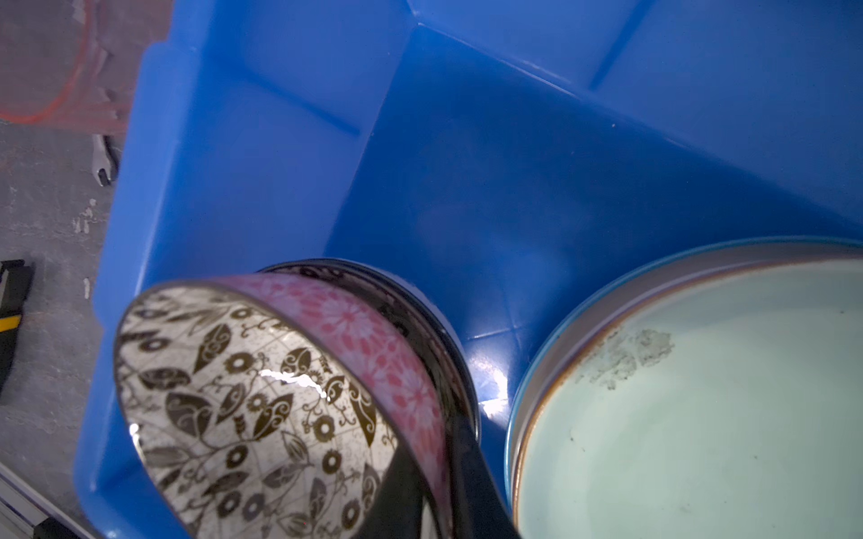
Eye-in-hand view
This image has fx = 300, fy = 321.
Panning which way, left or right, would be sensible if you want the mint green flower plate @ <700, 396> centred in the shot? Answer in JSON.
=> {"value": "right"}
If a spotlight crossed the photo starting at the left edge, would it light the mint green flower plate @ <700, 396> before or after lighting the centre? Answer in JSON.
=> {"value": "after"}
